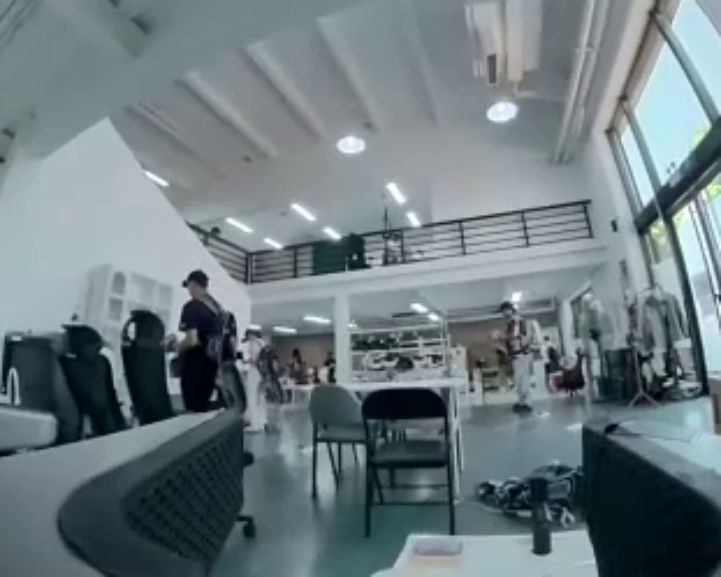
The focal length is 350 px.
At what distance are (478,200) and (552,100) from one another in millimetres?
2359

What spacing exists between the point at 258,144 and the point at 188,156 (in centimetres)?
169.4

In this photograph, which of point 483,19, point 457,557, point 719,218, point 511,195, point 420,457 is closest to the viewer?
point 457,557

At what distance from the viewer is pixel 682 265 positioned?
3.262 m

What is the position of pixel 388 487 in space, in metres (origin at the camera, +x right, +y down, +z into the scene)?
(0.168, 1.389, 2.290)

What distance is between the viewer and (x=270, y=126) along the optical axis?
660.3cm

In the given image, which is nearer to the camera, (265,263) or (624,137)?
(624,137)

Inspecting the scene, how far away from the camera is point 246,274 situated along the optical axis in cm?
721.0

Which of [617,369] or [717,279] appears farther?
[617,369]

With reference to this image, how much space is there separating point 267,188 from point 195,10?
6229mm

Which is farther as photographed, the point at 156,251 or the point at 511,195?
the point at 511,195

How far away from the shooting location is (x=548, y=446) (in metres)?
2.763

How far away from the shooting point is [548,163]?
231.14 inches

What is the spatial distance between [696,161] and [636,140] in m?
1.551

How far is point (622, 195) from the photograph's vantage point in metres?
4.497

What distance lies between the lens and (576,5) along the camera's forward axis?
320.2 centimetres

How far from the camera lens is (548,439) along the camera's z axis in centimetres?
298.1

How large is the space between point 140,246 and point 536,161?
6681 mm

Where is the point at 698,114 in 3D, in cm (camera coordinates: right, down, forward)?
(354.2, -176.1, 239.0)

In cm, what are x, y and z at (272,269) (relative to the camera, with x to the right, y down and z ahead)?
(-182.2, -36.4, 718.0)

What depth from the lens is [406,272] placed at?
20.627ft

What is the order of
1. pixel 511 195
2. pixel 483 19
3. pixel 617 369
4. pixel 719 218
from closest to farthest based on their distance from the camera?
pixel 719 218 < pixel 483 19 < pixel 617 369 < pixel 511 195

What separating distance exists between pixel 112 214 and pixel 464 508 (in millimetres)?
4221
